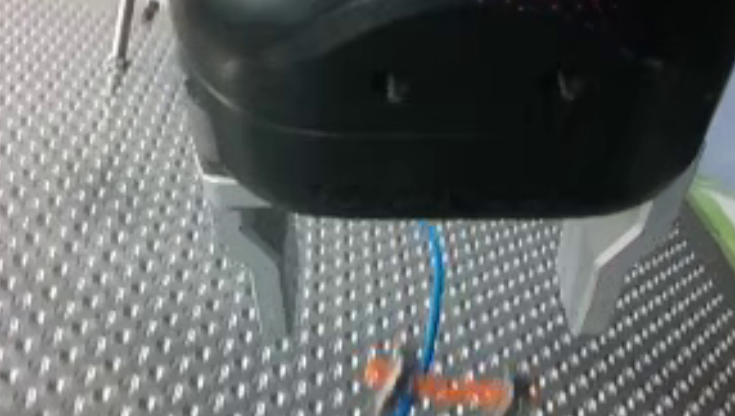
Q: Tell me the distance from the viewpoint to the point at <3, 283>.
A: 39.4 centimetres
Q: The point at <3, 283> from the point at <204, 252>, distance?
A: 11.3 centimetres
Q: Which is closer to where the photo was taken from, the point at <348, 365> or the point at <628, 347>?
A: the point at <348, 365>
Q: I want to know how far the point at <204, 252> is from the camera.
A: 46.6 centimetres
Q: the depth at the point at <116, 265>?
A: 43.0 centimetres
